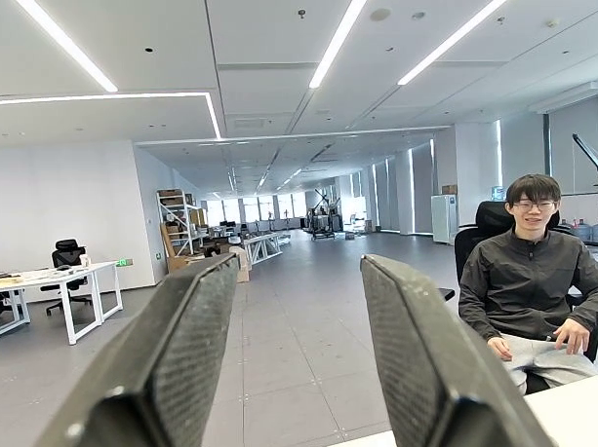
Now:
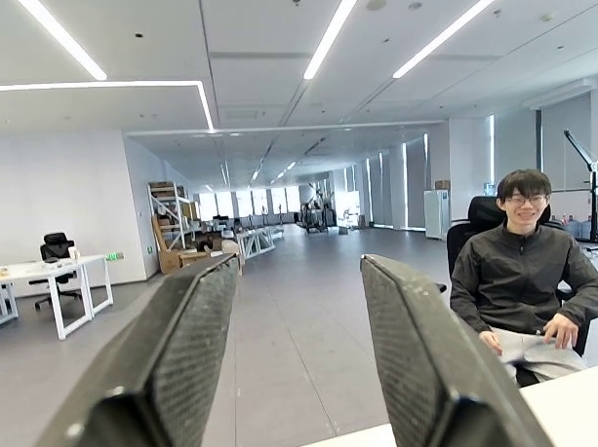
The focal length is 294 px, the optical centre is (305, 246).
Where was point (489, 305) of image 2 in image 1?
[498, 310]
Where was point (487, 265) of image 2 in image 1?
[496, 270]
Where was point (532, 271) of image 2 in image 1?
[541, 276]
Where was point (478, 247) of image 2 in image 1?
[487, 253]
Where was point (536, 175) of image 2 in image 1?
[544, 181]
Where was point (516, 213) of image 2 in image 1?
[524, 218]
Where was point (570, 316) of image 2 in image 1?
[581, 320]
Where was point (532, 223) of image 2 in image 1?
[540, 228]
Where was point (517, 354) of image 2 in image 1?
[527, 360]
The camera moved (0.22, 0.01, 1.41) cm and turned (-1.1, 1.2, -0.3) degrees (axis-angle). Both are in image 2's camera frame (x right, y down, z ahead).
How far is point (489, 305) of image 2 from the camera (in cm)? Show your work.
Same point in image 1: (498, 310)
Lens distortion: small
Corrected for the turn = (498, 310) rotated by (1.1, -1.2, 0.3) degrees = (488, 304)
Shift in x = 488 - 489 = -1 px, too small to triangulate
Depth ≈ 125.3 cm
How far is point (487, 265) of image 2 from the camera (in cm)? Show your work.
Same point in image 1: (496, 270)
Lens distortion: small
Corrected for the turn = (496, 270) rotated by (1.1, -1.2, 0.3) degrees = (487, 265)
Shift in x = 487 - 487 = 0 px, too small to triangulate
Depth ≈ 124.2 cm
